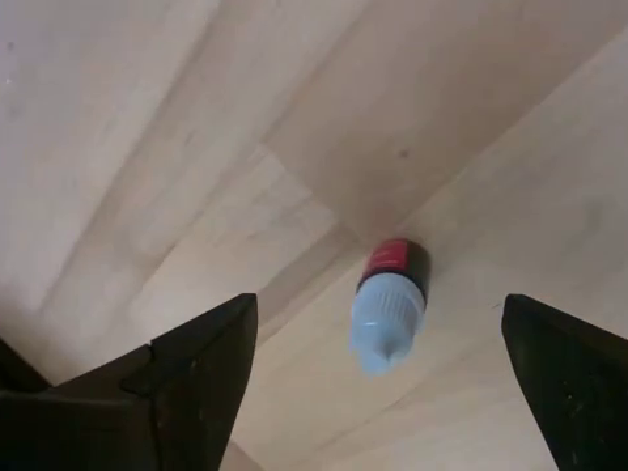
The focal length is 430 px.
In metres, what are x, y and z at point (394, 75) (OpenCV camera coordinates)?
(0.022, -0.043, 0.113)

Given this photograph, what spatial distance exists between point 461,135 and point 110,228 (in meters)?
0.124

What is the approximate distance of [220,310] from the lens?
3.68 inches

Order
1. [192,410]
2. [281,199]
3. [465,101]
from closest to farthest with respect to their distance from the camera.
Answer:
[192,410] → [465,101] → [281,199]

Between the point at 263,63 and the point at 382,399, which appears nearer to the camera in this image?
the point at 263,63

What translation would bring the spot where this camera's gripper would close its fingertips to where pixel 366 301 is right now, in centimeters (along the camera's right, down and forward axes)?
(-0.2, -0.4, -0.5)

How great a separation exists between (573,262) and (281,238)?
0.087 meters

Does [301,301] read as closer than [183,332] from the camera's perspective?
No

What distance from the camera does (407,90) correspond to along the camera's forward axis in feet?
0.370

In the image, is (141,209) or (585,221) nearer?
(585,221)

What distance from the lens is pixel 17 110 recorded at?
5.96 inches

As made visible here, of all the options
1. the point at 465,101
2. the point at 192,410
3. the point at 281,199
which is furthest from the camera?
the point at 281,199

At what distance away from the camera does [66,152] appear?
15.1 cm

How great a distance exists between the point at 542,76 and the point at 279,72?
0.070m

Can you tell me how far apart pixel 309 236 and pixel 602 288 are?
8.6cm

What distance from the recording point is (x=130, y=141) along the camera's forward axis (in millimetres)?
143

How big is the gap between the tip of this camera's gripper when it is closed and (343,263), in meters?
0.029

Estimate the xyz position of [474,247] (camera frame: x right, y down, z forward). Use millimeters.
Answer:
(47, 4, 121)

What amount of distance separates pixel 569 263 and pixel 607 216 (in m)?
0.016

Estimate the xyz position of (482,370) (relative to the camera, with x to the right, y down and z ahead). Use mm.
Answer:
(54, 44, 133)

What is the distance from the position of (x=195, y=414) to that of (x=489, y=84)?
10.2 cm

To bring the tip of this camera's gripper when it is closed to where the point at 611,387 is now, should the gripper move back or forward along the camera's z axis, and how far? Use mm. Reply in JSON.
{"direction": "back", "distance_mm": 44}

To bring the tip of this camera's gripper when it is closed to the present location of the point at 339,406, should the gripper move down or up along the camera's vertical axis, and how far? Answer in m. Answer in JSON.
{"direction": "down", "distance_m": 0.042}

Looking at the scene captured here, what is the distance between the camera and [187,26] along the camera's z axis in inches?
4.90

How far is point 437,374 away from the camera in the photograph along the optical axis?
0.138 meters

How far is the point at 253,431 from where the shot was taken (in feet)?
0.561

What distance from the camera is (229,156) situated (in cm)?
13.4
